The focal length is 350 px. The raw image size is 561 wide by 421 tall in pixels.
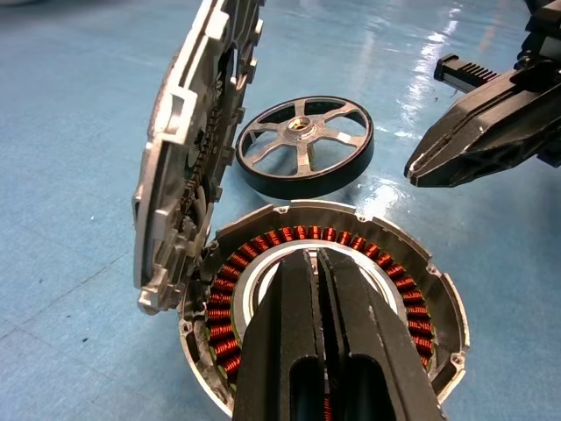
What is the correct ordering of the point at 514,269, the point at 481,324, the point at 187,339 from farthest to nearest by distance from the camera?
the point at 514,269
the point at 481,324
the point at 187,339

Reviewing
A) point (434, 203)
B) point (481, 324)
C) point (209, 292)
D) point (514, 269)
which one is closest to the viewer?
point (209, 292)

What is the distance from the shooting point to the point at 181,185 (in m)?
0.071

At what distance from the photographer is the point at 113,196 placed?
0.194 m

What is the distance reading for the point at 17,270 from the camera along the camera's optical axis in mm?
154

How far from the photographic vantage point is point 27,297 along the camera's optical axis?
0.144 meters

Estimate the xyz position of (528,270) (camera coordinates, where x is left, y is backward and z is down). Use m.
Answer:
(-0.127, -0.177, 0.027)

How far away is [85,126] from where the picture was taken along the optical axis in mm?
245

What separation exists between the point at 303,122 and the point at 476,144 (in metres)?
0.103

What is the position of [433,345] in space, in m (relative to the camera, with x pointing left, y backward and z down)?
(-0.051, -0.116, 0.043)

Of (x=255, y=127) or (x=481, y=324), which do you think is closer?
(x=481, y=324)

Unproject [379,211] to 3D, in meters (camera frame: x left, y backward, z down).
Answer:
(-0.057, -0.202, -0.003)

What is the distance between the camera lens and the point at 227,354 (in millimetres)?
108

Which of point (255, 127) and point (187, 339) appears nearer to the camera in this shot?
point (187, 339)

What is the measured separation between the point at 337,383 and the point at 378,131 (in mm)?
241

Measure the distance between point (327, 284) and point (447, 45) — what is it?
1.685ft

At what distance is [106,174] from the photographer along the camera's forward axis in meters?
0.208

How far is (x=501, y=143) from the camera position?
0.415ft

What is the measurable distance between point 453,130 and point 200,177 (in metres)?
0.100

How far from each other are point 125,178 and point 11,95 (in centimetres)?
15.2

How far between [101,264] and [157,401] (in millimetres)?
71

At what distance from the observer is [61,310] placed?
0.465 ft

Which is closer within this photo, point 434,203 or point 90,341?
point 90,341
